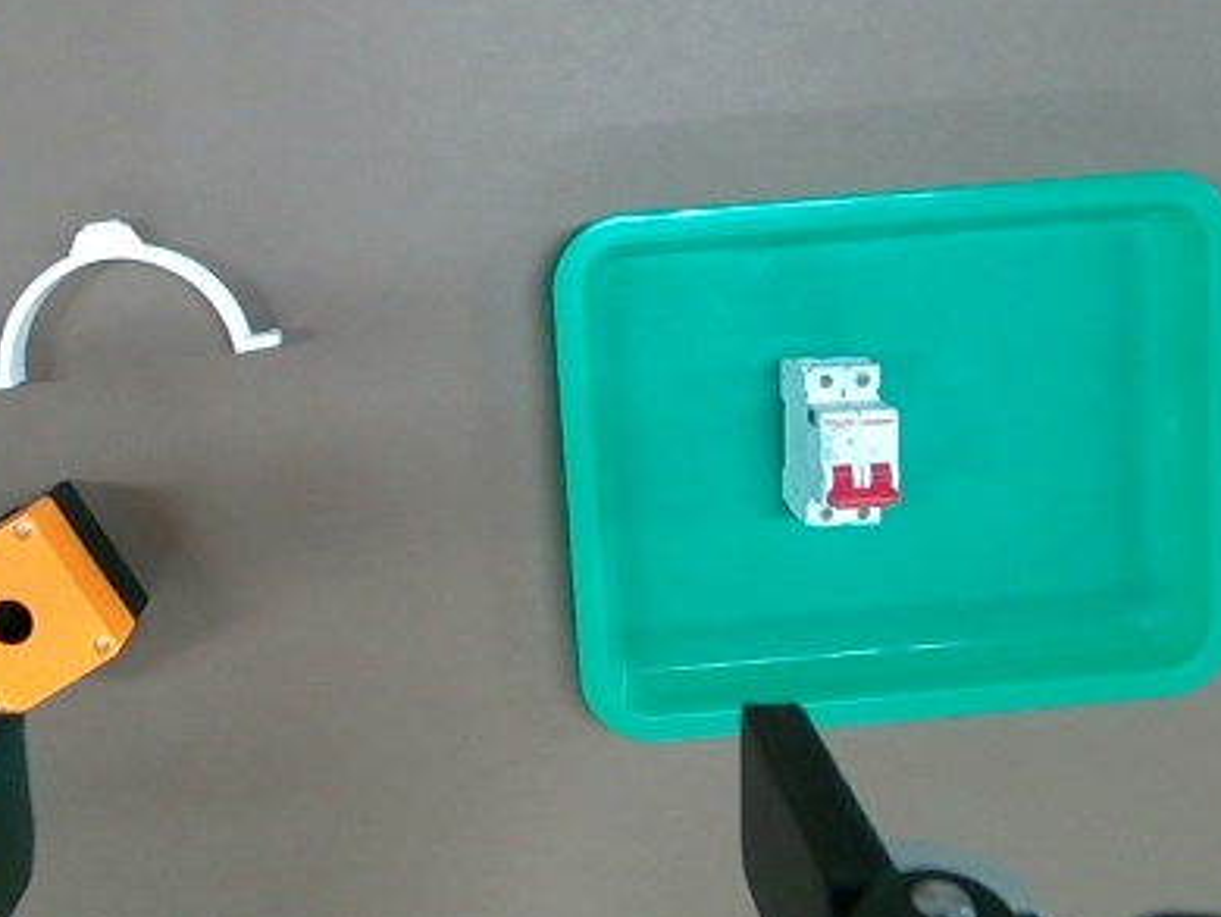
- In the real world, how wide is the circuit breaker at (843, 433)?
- roughly 2.1 in
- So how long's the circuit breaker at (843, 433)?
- roughly 3.0 in
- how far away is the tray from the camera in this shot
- roughly 23.7 in
